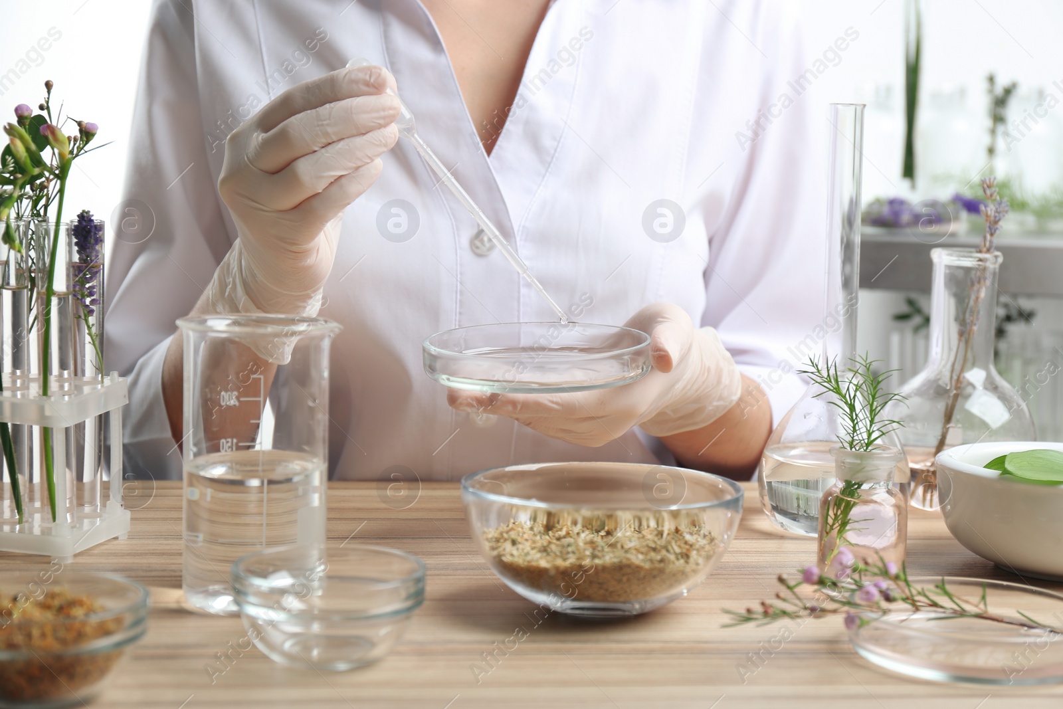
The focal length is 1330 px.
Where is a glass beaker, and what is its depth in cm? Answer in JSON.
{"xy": [250, 442], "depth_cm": 52.2}
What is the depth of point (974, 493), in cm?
57.4
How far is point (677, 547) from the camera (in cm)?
51.5
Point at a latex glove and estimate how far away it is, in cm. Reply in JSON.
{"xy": [644, 401], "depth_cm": 64.0}
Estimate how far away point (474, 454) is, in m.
0.78
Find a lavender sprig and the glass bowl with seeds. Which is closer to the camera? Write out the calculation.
Lavender sprig: pixel (974, 303), depth: about 66.1 cm
Glass bowl with seeds: pixel (602, 533), depth: about 52.0 cm
Depths: 52.0 < 66.1
Closer: glass bowl with seeds
